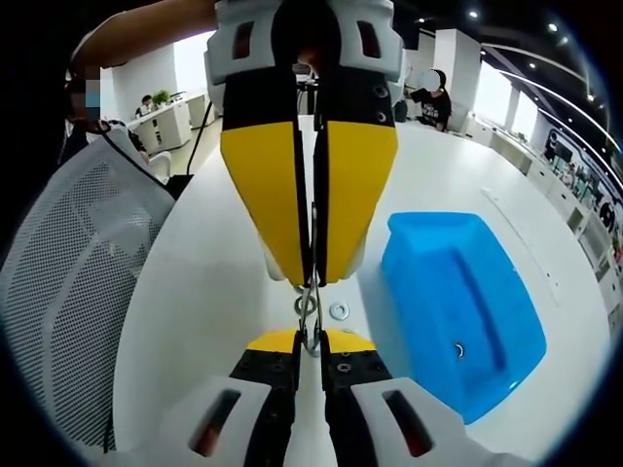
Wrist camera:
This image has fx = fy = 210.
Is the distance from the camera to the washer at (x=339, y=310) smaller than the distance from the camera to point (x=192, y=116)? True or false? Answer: true
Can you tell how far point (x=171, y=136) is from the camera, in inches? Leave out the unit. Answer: 91.7
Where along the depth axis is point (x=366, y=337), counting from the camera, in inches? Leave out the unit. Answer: 5.6
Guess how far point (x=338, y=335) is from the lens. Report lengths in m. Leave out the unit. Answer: 0.097
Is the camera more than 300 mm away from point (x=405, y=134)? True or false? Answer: true
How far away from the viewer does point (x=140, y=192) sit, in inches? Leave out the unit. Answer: 7.8
